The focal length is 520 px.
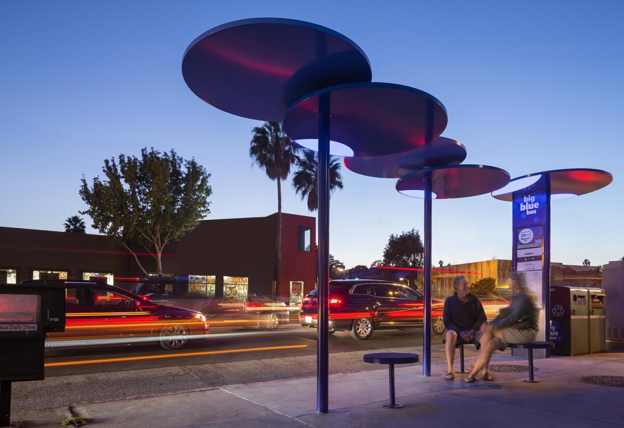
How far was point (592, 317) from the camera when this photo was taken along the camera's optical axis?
36.9ft

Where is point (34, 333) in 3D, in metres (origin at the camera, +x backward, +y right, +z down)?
(-5.15, -2.73, 1.17)

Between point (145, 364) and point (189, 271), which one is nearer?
point (145, 364)

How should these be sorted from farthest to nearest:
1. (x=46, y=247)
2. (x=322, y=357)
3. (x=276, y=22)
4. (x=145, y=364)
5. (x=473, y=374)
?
(x=46, y=247) > (x=145, y=364) > (x=473, y=374) > (x=322, y=357) > (x=276, y=22)

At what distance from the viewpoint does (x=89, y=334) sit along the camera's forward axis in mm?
11000

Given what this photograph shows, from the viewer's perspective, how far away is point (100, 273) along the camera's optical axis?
36.1 m

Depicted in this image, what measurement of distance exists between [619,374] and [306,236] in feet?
86.4

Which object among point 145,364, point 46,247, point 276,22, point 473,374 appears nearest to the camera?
point 276,22

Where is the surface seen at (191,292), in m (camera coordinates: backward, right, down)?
(-16.55, -3.82, 2.49)

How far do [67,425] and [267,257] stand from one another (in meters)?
27.7

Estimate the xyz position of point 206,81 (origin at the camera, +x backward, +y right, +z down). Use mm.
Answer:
(-6273, -1260, -1590)

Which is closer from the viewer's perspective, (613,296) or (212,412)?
(212,412)

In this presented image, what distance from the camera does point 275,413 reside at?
19.1 ft

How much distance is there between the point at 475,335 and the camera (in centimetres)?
800

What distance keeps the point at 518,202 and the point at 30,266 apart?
1221 inches

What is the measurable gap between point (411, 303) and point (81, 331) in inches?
366

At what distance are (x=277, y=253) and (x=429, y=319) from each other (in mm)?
22828

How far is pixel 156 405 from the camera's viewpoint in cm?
629

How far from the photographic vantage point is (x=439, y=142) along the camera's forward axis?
27.0 feet

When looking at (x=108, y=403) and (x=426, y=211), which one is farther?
(x=426, y=211)

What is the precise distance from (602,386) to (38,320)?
23.9 ft

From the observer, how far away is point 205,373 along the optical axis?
917cm

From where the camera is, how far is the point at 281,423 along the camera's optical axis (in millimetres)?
5418
